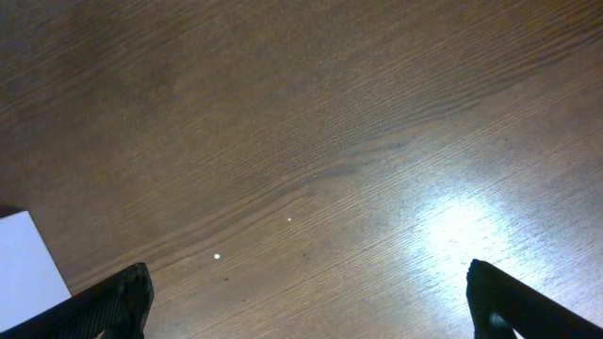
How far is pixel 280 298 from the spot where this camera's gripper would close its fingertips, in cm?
21.5

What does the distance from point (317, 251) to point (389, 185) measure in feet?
0.296

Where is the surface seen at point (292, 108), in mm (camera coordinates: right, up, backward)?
(-5, 51, -263)

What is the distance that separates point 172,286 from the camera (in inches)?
11.09

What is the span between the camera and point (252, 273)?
284 mm

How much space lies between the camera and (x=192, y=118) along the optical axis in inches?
10.22

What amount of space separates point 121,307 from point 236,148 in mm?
194

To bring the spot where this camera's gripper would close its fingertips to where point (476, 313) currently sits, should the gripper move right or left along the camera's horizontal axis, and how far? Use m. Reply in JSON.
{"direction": "right", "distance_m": 0.053}

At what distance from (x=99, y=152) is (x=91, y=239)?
0.262 ft

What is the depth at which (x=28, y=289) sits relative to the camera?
27.2cm

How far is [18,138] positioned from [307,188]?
0.247 meters

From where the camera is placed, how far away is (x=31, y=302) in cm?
27.5

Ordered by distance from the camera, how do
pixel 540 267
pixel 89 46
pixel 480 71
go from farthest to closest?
pixel 540 267
pixel 480 71
pixel 89 46

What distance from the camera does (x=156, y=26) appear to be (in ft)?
0.808

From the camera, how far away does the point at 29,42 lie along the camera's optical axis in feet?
0.796

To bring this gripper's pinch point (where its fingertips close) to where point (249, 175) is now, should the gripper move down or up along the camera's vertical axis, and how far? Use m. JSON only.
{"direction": "up", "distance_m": 0.028}

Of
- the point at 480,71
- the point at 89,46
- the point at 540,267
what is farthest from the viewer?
the point at 540,267

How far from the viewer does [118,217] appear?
0.881ft

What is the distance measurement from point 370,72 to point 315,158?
88 mm

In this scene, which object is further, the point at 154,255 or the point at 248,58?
the point at 154,255

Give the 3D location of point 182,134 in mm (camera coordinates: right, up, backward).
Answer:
(-100, 29, -261)

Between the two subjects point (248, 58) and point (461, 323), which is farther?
point (461, 323)

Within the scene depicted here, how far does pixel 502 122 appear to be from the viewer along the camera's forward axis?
27.6 centimetres

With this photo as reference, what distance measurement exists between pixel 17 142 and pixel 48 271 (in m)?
0.116

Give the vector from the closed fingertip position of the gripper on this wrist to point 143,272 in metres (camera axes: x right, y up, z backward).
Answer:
(-0.047, 0.003, 0.003)

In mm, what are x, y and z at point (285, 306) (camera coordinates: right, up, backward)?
(-13, -132, -292)
